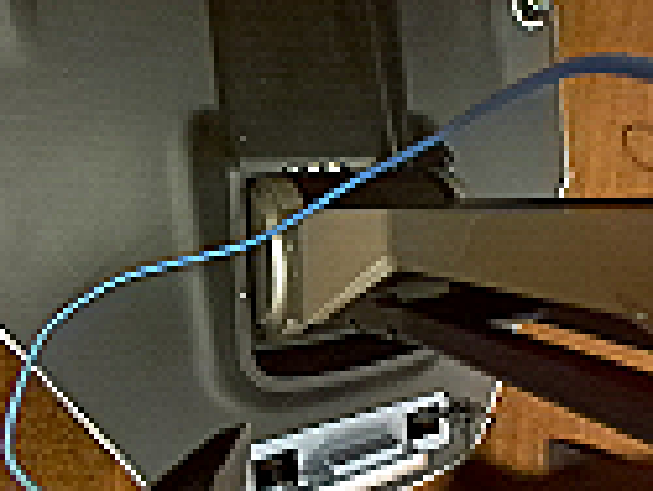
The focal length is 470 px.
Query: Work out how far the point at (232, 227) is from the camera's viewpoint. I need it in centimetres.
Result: 34.0 cm
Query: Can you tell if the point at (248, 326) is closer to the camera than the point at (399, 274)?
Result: no
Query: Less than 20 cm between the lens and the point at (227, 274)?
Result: no
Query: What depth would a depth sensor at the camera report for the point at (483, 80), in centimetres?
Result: 50.8 cm
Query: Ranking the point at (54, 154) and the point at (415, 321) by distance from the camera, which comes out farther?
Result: the point at (54, 154)
